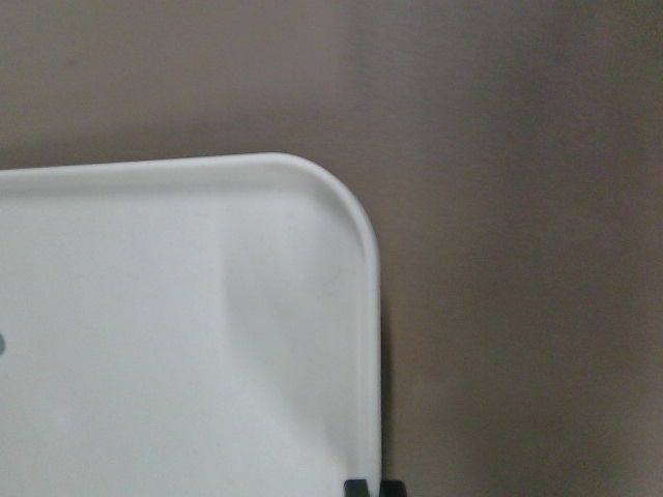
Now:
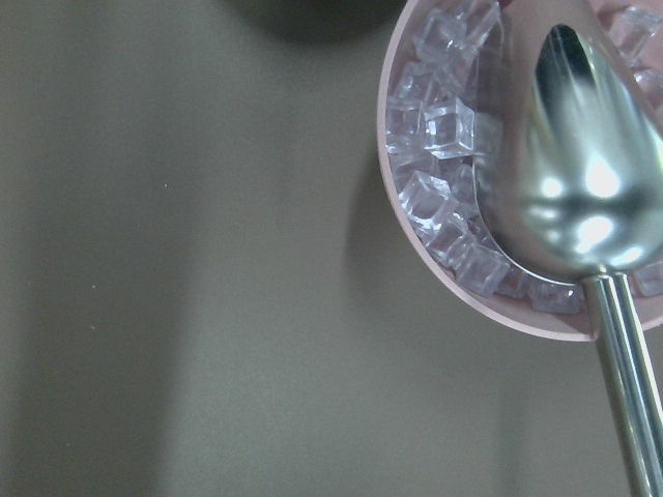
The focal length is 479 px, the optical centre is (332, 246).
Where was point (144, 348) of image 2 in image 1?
out of view
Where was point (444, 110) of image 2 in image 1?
out of view
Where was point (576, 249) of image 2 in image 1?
out of view
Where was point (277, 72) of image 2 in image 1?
out of view
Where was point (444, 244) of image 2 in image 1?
out of view
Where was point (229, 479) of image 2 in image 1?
out of view
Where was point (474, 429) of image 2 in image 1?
out of view
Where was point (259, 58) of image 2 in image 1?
out of view
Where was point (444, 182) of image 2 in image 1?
out of view
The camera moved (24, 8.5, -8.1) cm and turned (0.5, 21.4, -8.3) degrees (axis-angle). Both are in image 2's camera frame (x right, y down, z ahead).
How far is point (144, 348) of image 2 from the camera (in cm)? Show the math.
Match in image 1: out of view, so can't triangulate
Estimated depth: about 30.0 cm
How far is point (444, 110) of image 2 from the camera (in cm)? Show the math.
Match in image 1: out of view, so can't triangulate
Estimated depth: about 25.1 cm
